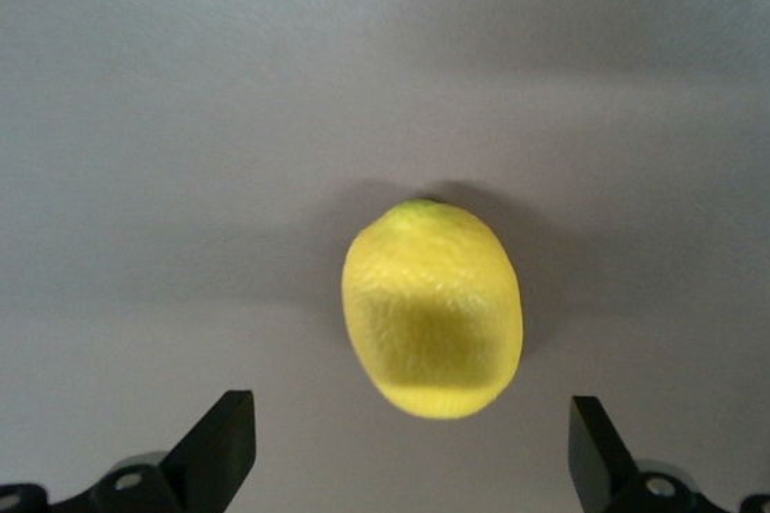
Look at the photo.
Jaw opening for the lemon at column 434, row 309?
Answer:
Around 58 mm, I'd say.
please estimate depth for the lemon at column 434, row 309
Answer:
I'd say 160 mm.
